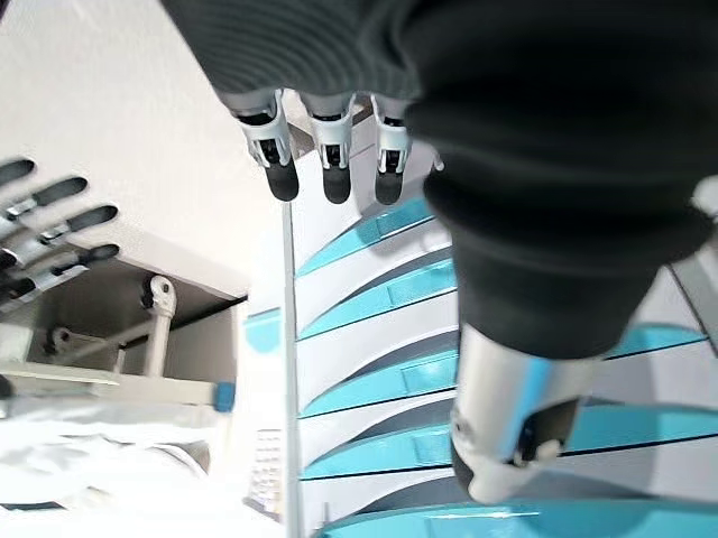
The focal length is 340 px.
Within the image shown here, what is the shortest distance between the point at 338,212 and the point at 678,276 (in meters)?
0.450

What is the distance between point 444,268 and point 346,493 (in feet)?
0.983

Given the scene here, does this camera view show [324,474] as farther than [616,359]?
Yes

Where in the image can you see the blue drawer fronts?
(381, 296)

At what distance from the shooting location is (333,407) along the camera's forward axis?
18.40 inches

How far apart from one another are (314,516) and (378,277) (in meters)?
0.318

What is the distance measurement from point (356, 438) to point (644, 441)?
28.3 cm

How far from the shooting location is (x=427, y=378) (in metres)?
0.400

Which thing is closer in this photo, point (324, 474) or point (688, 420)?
point (688, 420)

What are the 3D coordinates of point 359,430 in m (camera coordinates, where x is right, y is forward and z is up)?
(0.010, 0.431, -0.168)

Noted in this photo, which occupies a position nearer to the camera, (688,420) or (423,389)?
(688,420)

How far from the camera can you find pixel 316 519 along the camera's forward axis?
0.426m

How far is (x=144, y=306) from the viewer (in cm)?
144.0

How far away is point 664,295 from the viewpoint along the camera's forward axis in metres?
0.315

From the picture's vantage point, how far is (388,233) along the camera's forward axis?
0.515 meters

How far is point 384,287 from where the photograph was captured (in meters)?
0.484

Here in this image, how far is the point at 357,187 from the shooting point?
1.955 ft

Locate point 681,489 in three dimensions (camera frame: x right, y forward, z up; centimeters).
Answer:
(25.4, 26.6, -14.9)
